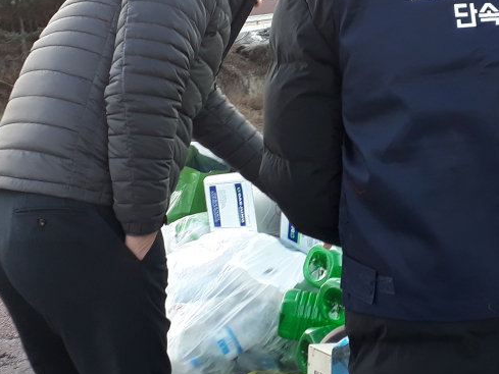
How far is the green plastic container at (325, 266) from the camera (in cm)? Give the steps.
Endpoints: (316, 246), (316, 288)
True size ≈ 15.9 cm
Size in the image = 288 − 246 = 42 px
Focal length ≈ 960 px
Depth = focal length × true size ÷ size in the image = 960 × 15.9 ÷ 42 = 363.4 cm
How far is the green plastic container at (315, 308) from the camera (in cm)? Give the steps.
Endpoints: (278, 326), (344, 307)
True size ≈ 25.8 cm
Size in the image = √((344 − 278)² + (326 − 307)²) = 69 px
Depth = focal length × true size ÷ size in the image = 960 × 25.8 ÷ 69 = 359.0 cm
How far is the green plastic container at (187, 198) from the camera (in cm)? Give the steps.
Endpoints: (188, 167), (176, 220)
True size ≈ 27.1 cm
Size in the image = √((188 − 176)² + (220 − 167)²) = 54 px
Depth = focal length × true size ÷ size in the image = 960 × 27.1 ÷ 54 = 481.8 cm
